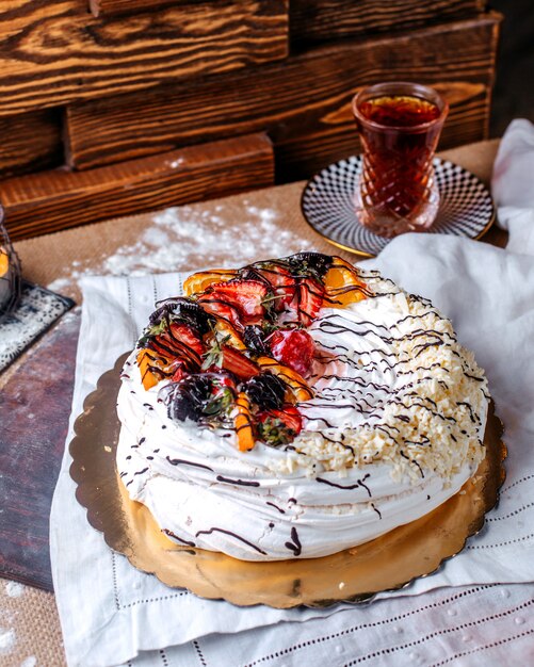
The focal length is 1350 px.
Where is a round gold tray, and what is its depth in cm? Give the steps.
Position in the image: (278, 575)
Edge pixels: (80, 502), (460, 550)
Size in the image = √((460 - 80)² + (550 - 502)²) = 383 px
True size ≈ 23.5 cm
Depth = focal length · true size / size in the image = 1350 · 23.5 / 383 = 82.8 cm
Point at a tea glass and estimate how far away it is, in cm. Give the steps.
Position in the image: (398, 157)
Edge pixels: (394, 236), (401, 82)
Size in the image = √((401 - 394)² + (236 - 82)²) = 154 px
True size ≈ 12.5 cm
Depth = focal length · true size / size in the image = 1350 · 12.5 / 154 = 109.6 cm
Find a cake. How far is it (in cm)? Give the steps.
Position in the image: (295, 409)
Edge pixels: (123, 425), (487, 393)
Size in the image = √((487 - 123)² + (425 - 393)²) = 365 px
True size ≈ 22.5 cm
Depth = focal length · true size / size in the image = 1350 · 22.5 / 365 = 83.2 cm
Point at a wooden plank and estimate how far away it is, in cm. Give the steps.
Position in the image: (277, 94)
Edge pixels: (69, 142), (495, 43)
Size in the image = √((495 - 69)² + (142 - 43)²) = 437 px
True size ≈ 39.7 cm
Depth = focal length · true size / size in the image = 1350 · 39.7 / 437 = 122.6 cm
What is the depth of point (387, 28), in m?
1.263
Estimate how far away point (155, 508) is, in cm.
83.1
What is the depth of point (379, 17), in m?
1.251
